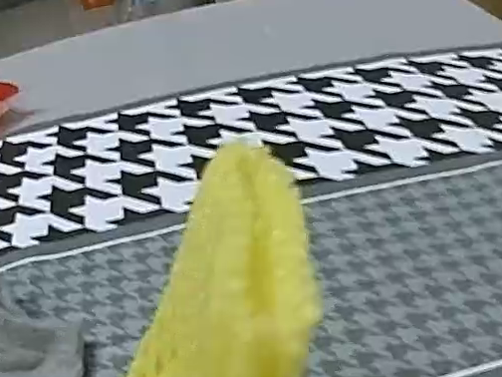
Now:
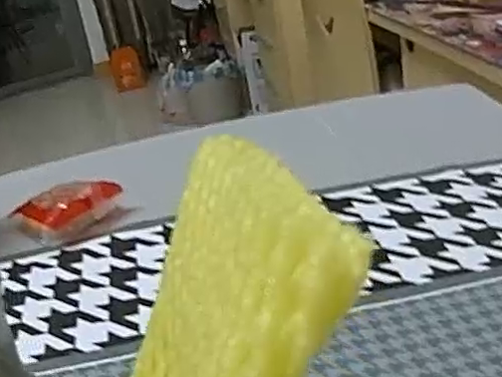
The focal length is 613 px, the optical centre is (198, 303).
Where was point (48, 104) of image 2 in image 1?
[13, 25]
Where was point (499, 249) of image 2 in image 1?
[441, 142]
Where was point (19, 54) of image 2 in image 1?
out of view
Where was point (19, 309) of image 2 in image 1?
out of view
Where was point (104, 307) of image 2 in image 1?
out of view
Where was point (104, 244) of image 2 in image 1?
out of view
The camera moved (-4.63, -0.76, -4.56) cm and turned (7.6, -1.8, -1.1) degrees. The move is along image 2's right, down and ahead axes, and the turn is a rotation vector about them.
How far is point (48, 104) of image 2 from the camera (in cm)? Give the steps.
In image 1: (13, 25)
Lens distortion: too large to triangulate
Depth ≈ 346.3 cm
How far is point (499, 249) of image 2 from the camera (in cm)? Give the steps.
In image 1: (441, 142)
Lens distortion: too large to triangulate
Depth ≈ 32.1 cm
